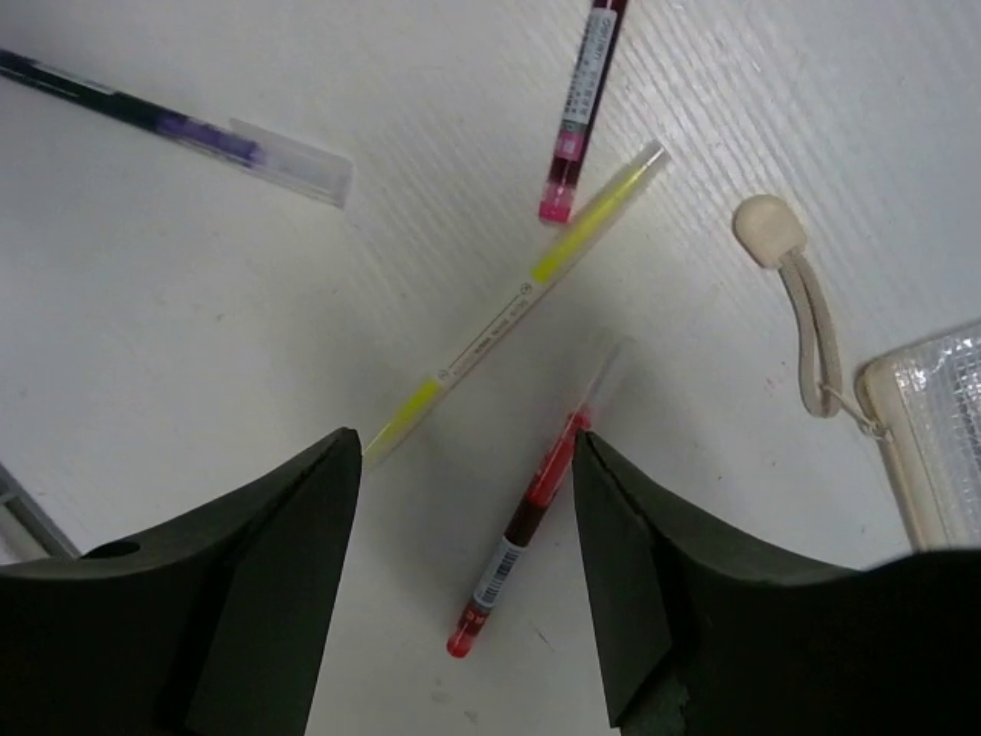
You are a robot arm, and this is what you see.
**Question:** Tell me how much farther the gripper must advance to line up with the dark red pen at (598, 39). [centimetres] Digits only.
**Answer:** 9.9

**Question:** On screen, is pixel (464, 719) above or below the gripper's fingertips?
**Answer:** below

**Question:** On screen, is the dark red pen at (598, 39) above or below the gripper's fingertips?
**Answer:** above

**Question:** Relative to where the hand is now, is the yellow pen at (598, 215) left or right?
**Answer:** right

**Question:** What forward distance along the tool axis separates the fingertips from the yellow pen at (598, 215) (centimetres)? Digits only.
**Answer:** 7.3

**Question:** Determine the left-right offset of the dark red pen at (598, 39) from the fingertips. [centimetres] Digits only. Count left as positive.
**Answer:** -3.6

